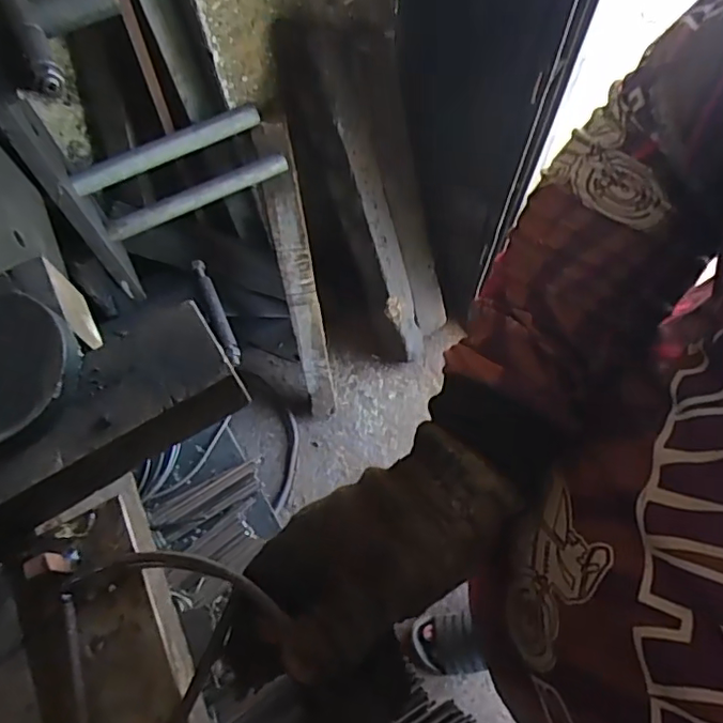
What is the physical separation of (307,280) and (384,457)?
43.1cm

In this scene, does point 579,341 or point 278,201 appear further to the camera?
point 278,201

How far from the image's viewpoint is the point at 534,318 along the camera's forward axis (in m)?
0.291

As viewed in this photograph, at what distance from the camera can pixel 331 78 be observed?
2.818ft

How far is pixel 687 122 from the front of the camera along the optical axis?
0.258m

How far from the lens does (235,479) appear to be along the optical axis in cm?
88.0

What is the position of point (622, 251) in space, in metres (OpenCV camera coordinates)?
(0.124, -0.052, 0.286)

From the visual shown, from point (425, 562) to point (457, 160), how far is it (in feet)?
3.070

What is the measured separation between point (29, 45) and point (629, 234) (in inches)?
16.05

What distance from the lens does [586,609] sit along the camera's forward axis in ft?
0.819

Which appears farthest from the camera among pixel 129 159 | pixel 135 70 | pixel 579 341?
pixel 135 70

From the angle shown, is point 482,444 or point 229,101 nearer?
point 482,444

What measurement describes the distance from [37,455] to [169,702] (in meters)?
0.129

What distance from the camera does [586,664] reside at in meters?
0.249

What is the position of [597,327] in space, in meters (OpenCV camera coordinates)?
(0.113, -0.016, 0.288)

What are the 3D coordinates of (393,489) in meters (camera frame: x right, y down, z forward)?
(0.014, 0.058, 0.272)

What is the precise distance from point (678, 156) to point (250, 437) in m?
1.120

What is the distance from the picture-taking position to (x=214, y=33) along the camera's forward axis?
0.797 m

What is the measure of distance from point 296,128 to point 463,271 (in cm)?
51.5

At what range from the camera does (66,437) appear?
28.0 centimetres

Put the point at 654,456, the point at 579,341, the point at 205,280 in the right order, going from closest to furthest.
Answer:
the point at 654,456
the point at 579,341
the point at 205,280

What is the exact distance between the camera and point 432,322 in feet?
4.497
